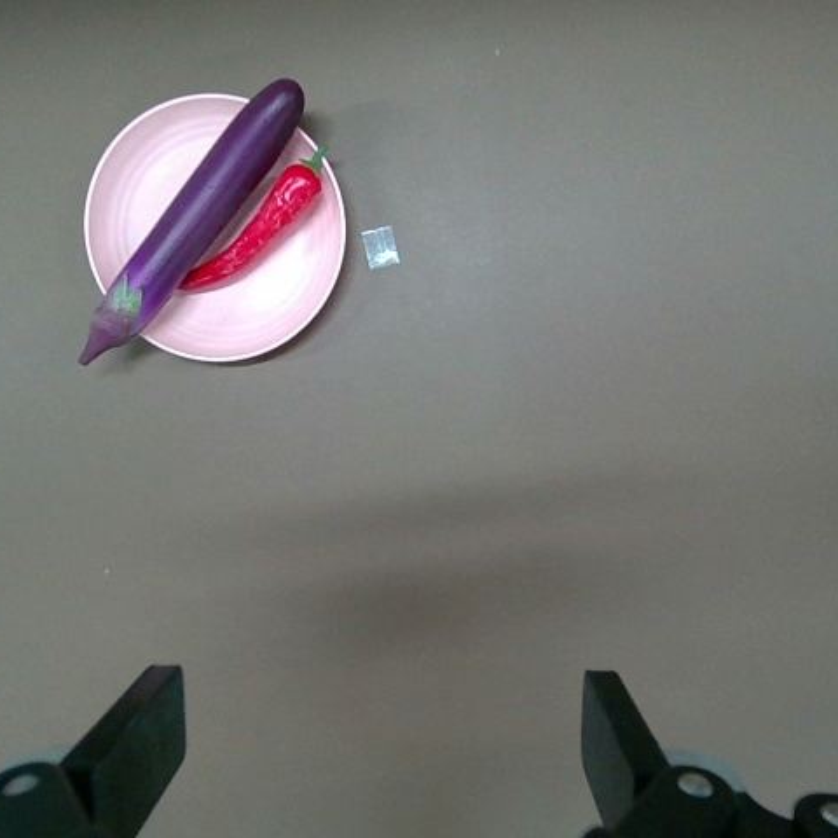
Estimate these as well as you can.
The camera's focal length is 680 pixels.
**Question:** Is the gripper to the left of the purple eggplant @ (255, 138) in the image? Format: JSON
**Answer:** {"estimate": false}

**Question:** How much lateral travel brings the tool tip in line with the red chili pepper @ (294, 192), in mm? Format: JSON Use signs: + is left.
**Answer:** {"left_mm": 90}

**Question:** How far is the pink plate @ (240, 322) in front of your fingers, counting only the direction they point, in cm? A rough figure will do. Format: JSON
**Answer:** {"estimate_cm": 38}

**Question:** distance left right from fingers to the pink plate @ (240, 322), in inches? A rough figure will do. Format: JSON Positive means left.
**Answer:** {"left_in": 5}

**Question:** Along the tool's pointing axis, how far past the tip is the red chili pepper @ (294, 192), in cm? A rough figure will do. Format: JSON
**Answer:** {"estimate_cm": 35}

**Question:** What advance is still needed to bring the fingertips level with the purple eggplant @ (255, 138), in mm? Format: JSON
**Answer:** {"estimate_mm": 333}

